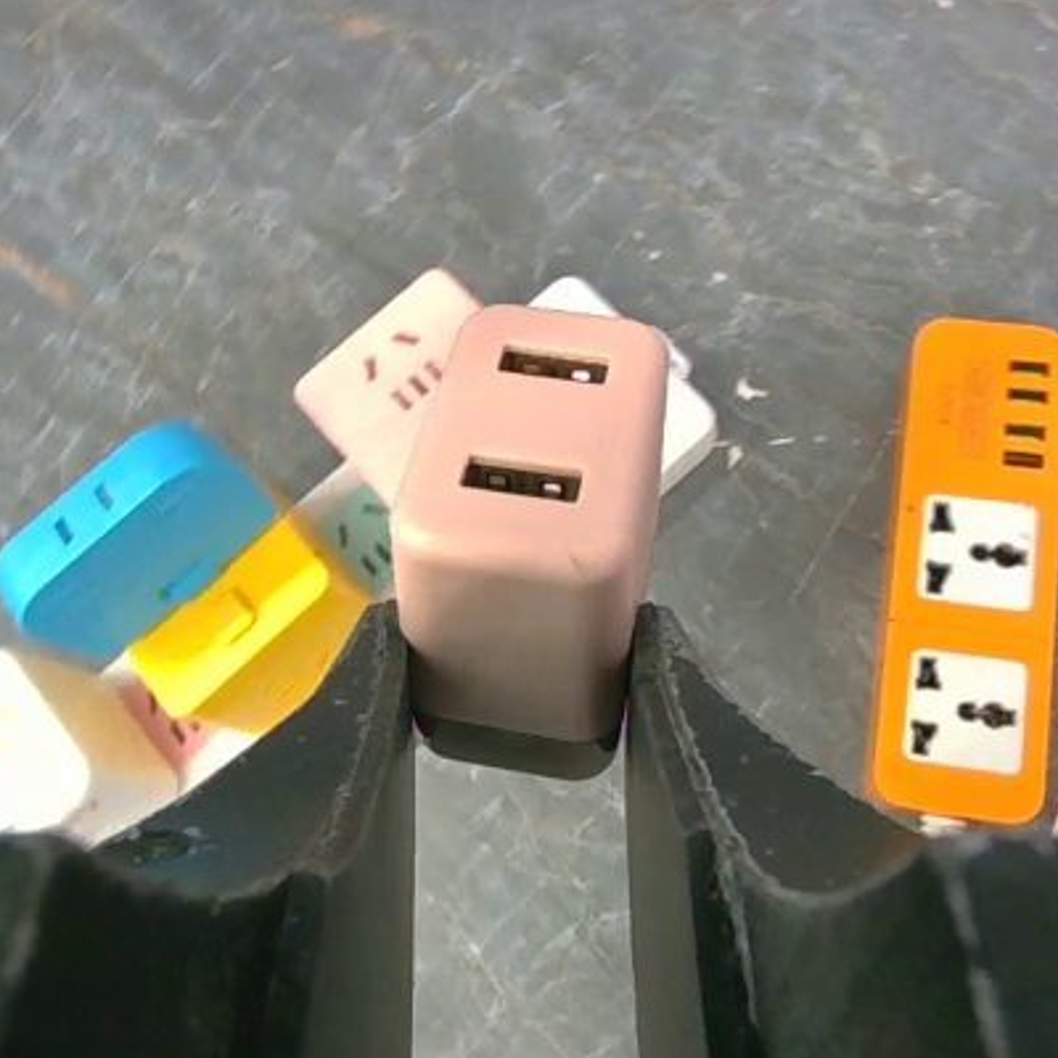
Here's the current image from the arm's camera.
Suppose we store range-from-camera for the orange power strip at <972, 593> and the plug at <527, 493>. Which gets the maximum of the two ranges, the plug at <527, 493> or the orange power strip at <972, 593>? -> the orange power strip
Pulled directly away from the camera, would the plug at <527, 493> lead the way ahead of the orange power strip at <972, 593>? -> no
In the image, which direction should the plug at <527, 493> be nudged to increase its distance from the orange power strip at <972, 593>, right or left? -> left
In the camera image, which way should you not move to go from the orange power strip at <972, 593> toward the plug at <527, 493>, left or right? -> right
